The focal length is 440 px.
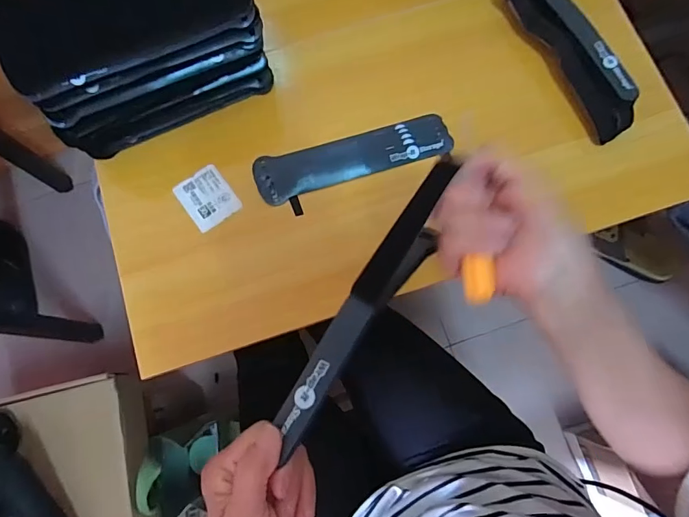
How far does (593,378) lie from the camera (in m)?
0.29

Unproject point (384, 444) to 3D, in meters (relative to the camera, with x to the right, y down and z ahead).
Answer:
(0.045, 0.218, 0.511)

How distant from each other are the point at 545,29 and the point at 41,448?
0.74 m

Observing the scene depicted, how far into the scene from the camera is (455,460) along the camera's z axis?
1.457ft

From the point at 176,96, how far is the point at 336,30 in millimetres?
203

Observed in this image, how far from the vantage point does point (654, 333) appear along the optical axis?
3.201 ft

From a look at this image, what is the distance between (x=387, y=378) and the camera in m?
0.53

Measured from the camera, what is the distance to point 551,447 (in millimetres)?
796

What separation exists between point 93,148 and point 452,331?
703mm

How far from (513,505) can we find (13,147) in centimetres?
95.7

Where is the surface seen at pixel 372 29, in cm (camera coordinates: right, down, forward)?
(3.1, -26.3, 50.6)

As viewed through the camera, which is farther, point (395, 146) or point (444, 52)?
point (444, 52)

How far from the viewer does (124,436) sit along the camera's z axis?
519 millimetres

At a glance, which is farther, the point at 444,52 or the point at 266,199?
the point at 444,52

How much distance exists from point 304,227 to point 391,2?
11.34 inches

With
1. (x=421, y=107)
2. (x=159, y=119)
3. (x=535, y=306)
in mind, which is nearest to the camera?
(x=535, y=306)

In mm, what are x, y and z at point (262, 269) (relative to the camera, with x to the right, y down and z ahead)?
(-82, 11, 431)

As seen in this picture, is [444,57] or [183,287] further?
[444,57]

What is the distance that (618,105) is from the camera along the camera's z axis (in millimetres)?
437

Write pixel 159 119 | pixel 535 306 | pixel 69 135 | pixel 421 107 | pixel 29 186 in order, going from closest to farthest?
pixel 535 306 → pixel 69 135 → pixel 159 119 → pixel 421 107 → pixel 29 186

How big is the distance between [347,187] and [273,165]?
0.259 feet

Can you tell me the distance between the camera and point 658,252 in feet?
3.08

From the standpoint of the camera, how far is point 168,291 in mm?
417
